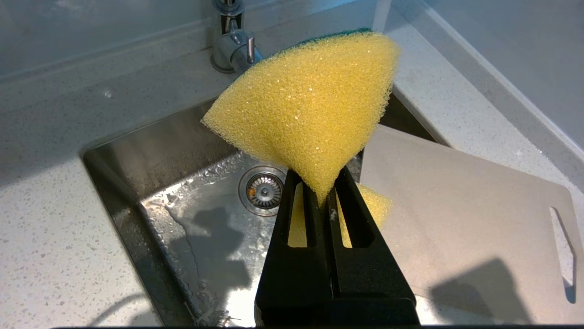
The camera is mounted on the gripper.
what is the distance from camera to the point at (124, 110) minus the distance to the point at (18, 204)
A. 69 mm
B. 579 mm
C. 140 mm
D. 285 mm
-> A. 69 mm
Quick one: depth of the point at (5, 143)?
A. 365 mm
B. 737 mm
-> A. 365 mm
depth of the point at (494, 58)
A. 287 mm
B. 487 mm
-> B. 487 mm
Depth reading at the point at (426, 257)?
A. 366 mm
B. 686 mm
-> A. 366 mm
